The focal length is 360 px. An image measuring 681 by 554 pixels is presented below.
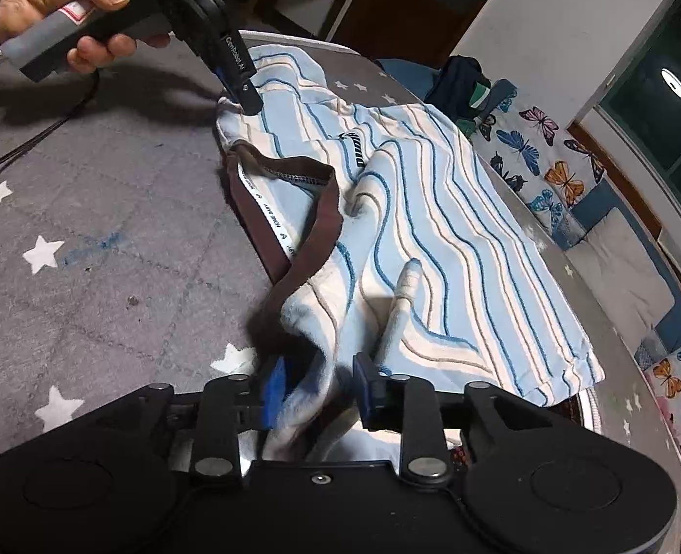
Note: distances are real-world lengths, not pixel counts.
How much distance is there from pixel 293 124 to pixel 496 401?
0.291 metres

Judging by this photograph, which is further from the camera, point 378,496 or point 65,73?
point 65,73

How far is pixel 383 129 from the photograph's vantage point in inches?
14.71

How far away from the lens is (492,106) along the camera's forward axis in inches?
59.21

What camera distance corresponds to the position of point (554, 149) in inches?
54.33

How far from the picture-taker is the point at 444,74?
3.904 ft

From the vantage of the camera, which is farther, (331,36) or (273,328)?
(331,36)

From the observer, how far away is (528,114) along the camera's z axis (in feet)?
4.658

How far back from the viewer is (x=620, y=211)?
4.446 feet

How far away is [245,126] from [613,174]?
198.8 cm

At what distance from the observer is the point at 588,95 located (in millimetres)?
1359

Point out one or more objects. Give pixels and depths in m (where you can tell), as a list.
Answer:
- brown band (301, 241)
- grey star-print bed cover (77, 265): 0.159 m

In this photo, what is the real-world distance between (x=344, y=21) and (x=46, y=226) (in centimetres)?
256.4

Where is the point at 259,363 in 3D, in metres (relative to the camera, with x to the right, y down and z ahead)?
(-0.041, 0.045, 0.181)

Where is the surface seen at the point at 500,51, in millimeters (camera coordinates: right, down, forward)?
(888, -1216, 1567)

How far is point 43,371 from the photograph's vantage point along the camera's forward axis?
0.400 ft

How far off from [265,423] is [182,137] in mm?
244

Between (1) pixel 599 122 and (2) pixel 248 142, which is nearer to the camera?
(2) pixel 248 142
